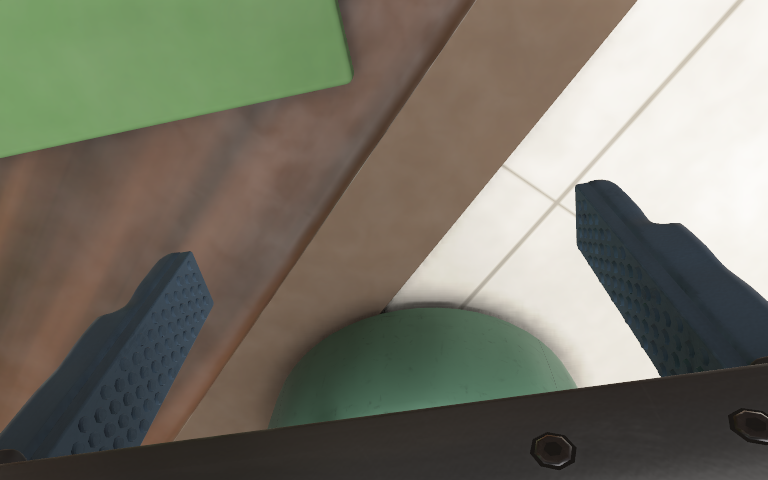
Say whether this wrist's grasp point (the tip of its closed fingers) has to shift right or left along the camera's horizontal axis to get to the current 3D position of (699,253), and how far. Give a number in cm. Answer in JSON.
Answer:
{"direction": "right", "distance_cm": 6.3}

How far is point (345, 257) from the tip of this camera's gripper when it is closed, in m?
0.613

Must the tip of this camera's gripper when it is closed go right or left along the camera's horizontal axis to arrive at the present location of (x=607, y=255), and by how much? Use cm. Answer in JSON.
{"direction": "right", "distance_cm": 5.3}

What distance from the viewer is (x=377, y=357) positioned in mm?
701

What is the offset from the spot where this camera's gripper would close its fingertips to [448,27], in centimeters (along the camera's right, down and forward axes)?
(3.4, -11.3, 11.7)

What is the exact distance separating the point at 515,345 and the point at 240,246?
0.517 metres

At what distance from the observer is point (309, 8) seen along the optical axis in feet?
0.814

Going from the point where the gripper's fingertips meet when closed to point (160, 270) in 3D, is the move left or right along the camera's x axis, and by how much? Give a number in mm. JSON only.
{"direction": "left", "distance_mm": 62}

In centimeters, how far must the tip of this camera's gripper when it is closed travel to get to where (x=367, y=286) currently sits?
63.7

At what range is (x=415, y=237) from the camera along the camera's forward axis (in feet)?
2.445

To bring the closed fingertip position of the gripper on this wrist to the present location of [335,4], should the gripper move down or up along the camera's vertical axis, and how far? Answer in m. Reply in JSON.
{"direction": "up", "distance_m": 0.116}

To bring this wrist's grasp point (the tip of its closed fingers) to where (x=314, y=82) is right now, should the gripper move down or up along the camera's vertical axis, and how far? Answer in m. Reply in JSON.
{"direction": "up", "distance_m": 0.082}

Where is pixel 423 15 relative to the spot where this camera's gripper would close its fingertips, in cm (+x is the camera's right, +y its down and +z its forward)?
(2.1, -11.7, 11.3)

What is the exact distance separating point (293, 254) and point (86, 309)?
15.2 cm

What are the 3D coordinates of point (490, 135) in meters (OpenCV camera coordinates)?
(0.138, -0.136, 0.673)

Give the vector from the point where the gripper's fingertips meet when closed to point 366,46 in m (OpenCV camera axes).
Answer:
(-0.009, -0.104, 0.120)

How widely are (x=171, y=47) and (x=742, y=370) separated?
27.0cm

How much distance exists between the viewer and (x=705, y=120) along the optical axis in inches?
26.30

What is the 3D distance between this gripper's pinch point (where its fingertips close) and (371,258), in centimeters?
61.1

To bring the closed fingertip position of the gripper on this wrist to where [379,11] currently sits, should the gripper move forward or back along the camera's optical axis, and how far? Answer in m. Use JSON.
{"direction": "forward", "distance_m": 0.112}
